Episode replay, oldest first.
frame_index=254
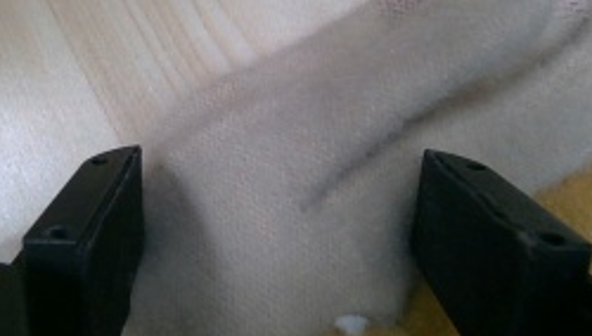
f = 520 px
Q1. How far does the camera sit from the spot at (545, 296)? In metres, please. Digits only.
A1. 0.073

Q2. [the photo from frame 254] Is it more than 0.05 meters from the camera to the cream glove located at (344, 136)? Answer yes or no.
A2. Yes

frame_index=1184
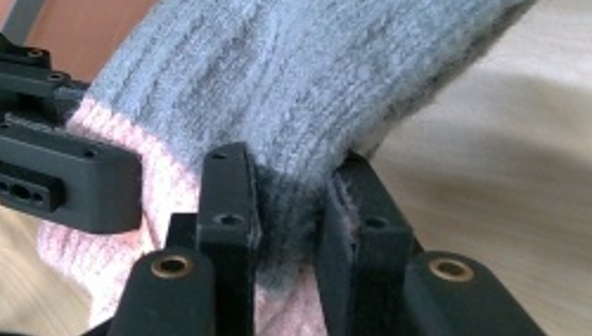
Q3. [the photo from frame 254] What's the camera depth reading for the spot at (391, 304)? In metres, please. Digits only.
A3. 0.104

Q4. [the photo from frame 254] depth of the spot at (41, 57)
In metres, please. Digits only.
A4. 0.122

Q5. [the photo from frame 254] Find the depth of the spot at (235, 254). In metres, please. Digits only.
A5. 0.099

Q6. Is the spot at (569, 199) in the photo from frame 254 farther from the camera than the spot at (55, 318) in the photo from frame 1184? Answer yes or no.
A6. No

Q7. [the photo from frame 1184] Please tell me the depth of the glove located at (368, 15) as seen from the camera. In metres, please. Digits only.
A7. 0.090

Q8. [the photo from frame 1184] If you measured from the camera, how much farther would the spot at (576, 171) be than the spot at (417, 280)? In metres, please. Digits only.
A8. 0.099

